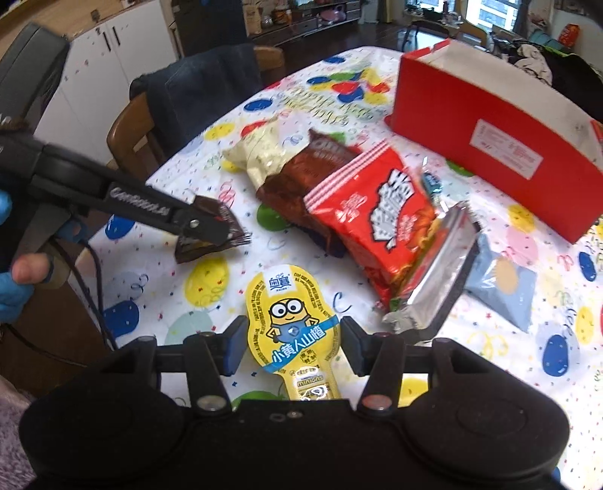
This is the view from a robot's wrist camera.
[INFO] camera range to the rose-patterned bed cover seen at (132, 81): Can't see any rose-patterned bed cover
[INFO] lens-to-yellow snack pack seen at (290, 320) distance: 14.8 centimeters
